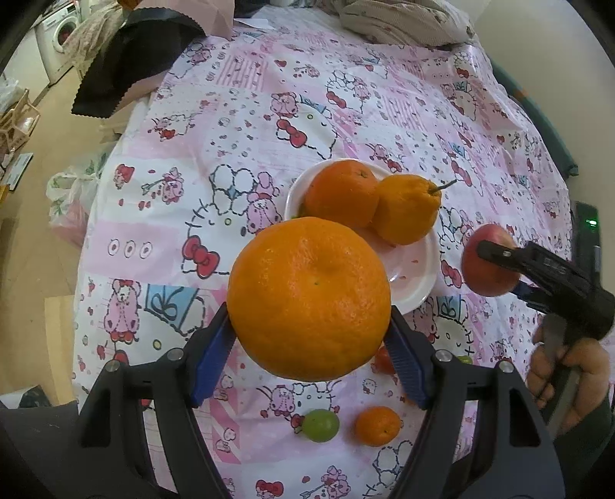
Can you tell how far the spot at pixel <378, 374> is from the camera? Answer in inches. 8.5 in
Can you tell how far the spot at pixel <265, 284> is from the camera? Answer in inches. 3.3 in
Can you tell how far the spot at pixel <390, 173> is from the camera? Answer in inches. 11.9 in
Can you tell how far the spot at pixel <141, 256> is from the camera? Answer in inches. 7.5 in
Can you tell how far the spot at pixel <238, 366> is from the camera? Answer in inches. 7.1 in
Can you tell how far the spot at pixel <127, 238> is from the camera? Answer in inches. 7.5 in
